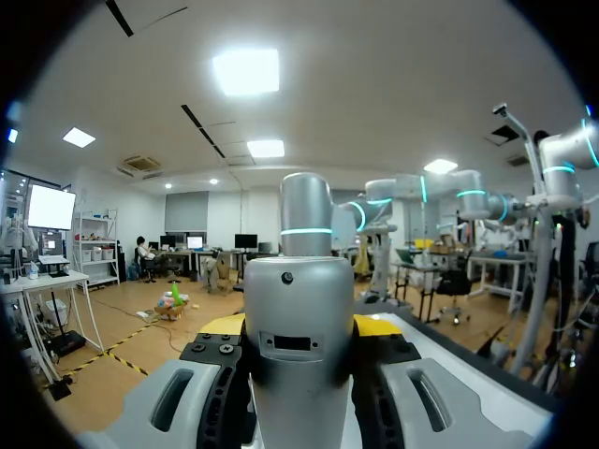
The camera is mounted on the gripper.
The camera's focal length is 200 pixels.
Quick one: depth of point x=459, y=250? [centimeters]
Point x=459, y=250 sits about 325.3 cm away.
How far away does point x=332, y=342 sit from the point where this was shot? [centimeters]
Estimated at 7.1 cm.
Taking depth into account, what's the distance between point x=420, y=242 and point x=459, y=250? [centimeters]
122.8 cm or so.
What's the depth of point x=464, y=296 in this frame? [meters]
2.484 m from the camera.
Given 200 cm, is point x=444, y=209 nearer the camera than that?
no
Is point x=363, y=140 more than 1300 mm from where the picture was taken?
yes
